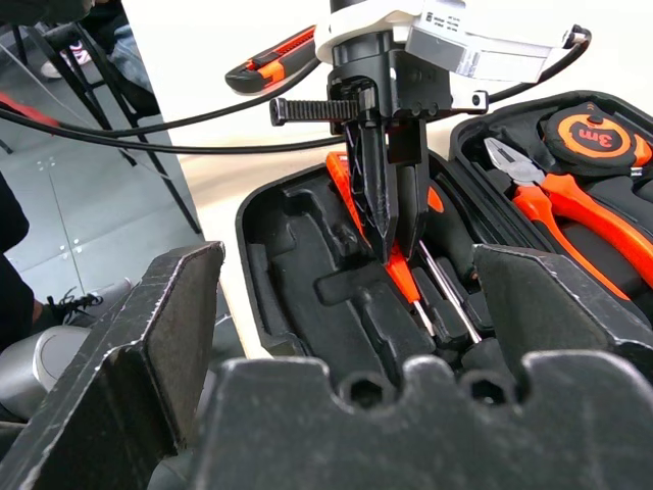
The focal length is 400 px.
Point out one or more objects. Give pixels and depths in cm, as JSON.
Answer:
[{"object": "tape measure", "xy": [590, 132], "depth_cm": 26.7}, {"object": "orange-black utility knife", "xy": [266, 60], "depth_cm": 36.0}]

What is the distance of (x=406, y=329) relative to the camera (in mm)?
198

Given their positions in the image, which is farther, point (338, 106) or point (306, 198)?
point (306, 198)

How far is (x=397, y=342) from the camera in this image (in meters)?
0.194

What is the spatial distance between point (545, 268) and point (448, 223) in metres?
0.163

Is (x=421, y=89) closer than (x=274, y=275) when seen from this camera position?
Yes

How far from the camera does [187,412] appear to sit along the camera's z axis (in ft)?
0.228

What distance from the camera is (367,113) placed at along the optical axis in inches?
7.21

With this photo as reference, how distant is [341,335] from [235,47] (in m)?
0.381

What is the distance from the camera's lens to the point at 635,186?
0.812 ft

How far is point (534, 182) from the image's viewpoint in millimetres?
247

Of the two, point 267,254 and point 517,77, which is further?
point 267,254

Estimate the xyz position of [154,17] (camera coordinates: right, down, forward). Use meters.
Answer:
(-0.221, -0.296, 0.525)

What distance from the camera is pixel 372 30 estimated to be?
0.166 meters

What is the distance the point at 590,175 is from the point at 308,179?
0.575 ft

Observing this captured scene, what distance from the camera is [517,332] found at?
8.1cm

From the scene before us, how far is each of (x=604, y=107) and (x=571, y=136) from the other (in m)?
0.049

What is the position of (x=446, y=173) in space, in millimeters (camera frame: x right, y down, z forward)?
(77, -44, 251)
